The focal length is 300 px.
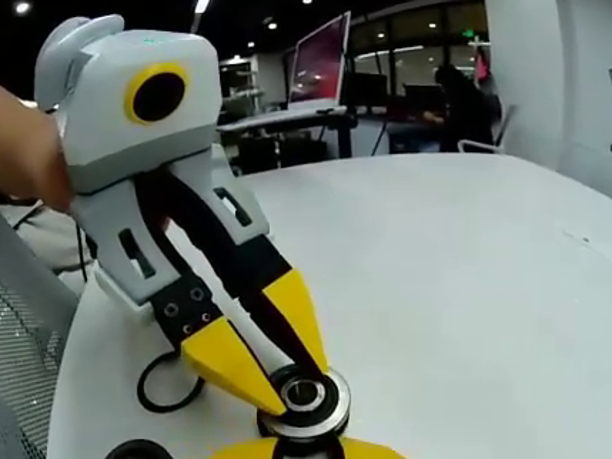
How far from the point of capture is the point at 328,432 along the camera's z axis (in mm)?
102

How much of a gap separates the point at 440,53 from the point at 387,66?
0.82m

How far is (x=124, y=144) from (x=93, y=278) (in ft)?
0.83

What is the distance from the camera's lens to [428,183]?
478 millimetres

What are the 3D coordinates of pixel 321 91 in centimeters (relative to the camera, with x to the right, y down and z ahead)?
(3.6, -33.1, 66.4)

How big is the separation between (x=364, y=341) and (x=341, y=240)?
0.448 ft

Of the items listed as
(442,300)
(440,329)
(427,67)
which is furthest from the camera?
(427,67)

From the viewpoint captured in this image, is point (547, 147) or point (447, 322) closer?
point (447, 322)

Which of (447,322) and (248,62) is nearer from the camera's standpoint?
(447,322)

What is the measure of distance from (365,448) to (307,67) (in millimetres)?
841

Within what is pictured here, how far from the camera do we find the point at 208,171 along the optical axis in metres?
0.14

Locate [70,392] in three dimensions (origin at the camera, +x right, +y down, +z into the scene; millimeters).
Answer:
(-158, 97, 131)

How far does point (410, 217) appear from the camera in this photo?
0.34 m

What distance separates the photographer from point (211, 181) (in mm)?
137

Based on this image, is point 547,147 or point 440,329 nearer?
point 440,329

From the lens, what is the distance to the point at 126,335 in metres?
0.18

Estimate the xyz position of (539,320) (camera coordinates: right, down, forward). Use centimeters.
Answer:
(17.6, 5.8, 16.8)

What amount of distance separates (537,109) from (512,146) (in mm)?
363

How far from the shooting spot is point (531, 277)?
0.22m

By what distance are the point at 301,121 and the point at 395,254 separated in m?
0.48

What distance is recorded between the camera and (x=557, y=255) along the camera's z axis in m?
0.25

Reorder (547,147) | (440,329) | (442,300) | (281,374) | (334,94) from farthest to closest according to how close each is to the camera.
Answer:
(547,147), (334,94), (442,300), (440,329), (281,374)

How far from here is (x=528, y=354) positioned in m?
0.14
